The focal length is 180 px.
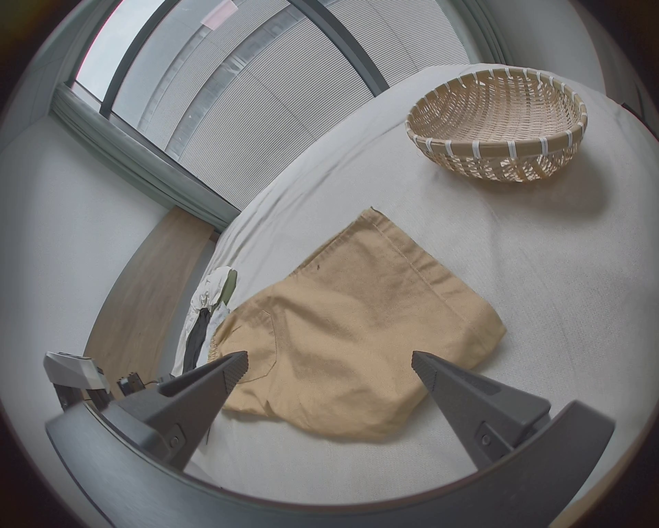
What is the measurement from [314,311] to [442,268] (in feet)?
0.543

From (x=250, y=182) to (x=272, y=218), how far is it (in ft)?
2.656

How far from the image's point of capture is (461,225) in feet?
0.556

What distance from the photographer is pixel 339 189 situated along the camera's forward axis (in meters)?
0.401

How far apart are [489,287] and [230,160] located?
1463mm

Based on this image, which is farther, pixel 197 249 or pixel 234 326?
pixel 197 249

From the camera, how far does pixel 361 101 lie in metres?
0.878

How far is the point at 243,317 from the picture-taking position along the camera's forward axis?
0.351 m

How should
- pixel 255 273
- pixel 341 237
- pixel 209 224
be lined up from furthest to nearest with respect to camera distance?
pixel 209 224 → pixel 255 273 → pixel 341 237

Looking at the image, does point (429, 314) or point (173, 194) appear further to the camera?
point (173, 194)

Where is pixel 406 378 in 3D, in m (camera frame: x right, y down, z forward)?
(0.065, 0.094, 0.125)

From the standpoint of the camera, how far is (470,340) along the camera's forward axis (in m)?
0.109

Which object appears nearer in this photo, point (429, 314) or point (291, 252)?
point (429, 314)

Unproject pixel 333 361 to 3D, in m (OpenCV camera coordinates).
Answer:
(0.005, 0.106, 0.180)

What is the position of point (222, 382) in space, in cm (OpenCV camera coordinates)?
(-4.8, 5.3, 6.4)

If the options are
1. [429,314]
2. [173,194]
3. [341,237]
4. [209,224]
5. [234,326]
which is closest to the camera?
[429,314]

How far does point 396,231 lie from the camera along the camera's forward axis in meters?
0.218

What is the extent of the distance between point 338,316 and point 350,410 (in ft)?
0.351

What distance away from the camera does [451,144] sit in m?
0.140

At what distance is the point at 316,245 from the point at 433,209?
215 millimetres

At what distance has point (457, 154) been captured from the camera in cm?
14.4

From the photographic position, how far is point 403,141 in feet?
1.090

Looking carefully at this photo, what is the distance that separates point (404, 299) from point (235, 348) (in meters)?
0.317
